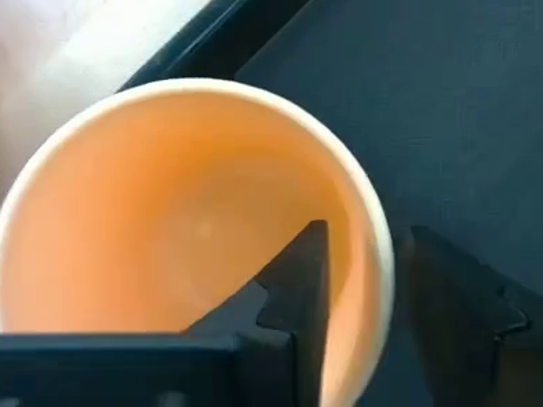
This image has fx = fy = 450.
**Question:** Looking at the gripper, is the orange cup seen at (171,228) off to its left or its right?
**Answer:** Left.

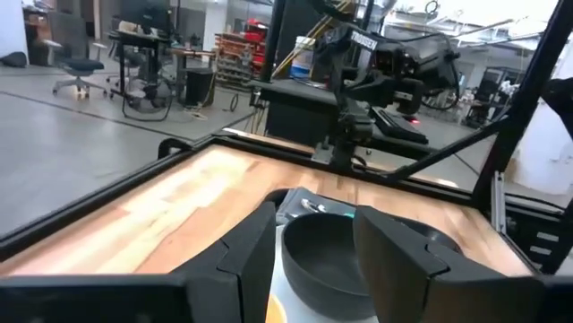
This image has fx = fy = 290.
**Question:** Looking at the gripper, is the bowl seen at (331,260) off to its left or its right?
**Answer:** Right.

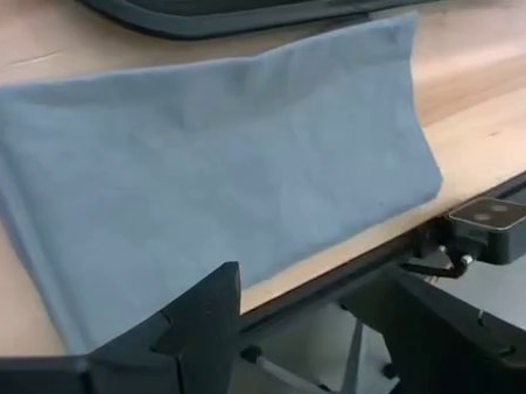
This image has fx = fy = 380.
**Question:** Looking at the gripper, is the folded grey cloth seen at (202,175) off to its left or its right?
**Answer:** Left.

